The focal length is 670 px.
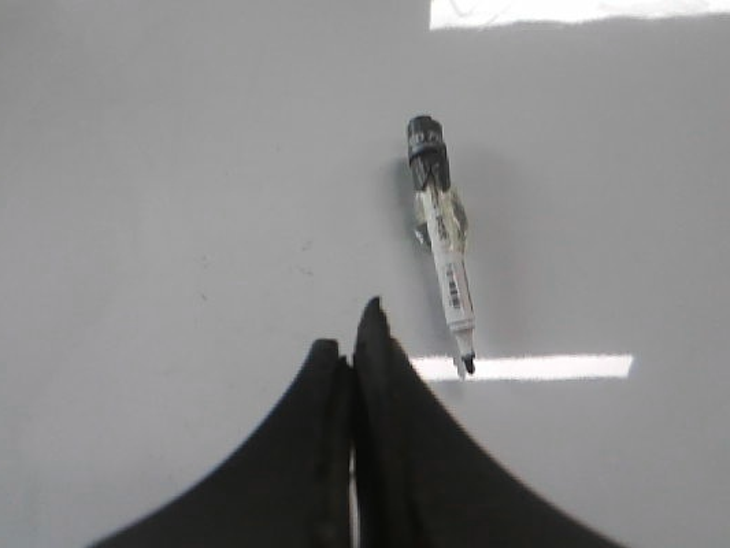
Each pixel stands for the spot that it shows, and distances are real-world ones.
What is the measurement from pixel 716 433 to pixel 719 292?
0.245 feet

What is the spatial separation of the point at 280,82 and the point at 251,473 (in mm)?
347

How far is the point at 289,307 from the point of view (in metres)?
0.368

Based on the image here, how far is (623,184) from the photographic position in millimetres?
384

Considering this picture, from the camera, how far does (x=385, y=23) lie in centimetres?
40.2

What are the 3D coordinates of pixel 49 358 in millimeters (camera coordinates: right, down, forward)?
(-167, 44, 361)

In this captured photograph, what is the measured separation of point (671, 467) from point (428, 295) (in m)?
0.151

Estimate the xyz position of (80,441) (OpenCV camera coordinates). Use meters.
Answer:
(-0.147, 0.086, 0.353)

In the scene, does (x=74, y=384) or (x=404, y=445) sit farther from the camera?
(x=74, y=384)

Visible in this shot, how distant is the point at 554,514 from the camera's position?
0.072 m

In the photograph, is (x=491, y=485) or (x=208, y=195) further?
(x=208, y=195)

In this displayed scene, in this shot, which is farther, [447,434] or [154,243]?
[154,243]

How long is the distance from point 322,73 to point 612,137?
0.572 feet

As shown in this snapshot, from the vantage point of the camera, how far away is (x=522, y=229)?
0.379m

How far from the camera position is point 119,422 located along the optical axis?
355 millimetres

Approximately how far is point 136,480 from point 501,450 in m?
0.187

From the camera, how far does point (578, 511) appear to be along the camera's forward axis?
0.350m

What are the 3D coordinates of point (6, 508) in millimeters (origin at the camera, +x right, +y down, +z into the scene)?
(-180, 118, 347)

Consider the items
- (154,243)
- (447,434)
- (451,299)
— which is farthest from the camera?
(154,243)

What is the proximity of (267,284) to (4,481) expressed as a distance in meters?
0.164

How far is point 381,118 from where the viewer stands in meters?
0.391

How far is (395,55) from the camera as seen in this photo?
39.8 centimetres

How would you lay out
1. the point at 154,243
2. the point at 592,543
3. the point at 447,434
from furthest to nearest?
the point at 154,243
the point at 447,434
the point at 592,543
